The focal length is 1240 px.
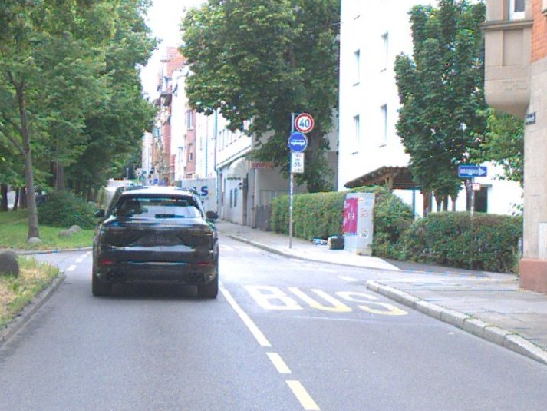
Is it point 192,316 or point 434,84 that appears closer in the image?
point 192,316

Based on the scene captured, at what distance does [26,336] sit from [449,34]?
86.7ft

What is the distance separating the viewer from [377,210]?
123 ft

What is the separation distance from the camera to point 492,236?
35.6 meters

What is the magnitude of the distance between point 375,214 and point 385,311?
62.4 feet

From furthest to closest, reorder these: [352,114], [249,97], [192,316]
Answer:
[249,97]
[352,114]
[192,316]

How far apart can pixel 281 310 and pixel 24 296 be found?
372 cm

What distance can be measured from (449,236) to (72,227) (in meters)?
14.5

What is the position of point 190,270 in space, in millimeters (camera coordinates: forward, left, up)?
(18015, 1206, -907)

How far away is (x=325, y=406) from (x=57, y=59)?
26.5 m

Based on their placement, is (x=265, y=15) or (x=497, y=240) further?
(x=265, y=15)

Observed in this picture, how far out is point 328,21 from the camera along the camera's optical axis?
6195 centimetres

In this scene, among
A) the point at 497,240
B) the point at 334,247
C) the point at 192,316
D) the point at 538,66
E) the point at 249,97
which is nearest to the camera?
the point at 192,316

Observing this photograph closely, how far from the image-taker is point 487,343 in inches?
588

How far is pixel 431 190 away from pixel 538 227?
60.3 feet

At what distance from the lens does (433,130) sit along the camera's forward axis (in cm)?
3702

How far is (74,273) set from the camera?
78.1 ft

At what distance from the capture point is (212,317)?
16007mm

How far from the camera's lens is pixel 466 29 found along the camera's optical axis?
36.5 meters

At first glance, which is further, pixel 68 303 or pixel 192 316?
pixel 68 303

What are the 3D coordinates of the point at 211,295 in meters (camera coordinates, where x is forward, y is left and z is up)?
(18.89, 0.95, -1.31)

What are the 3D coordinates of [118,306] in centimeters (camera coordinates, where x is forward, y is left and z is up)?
(1726, 217, -135)

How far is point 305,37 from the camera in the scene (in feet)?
208
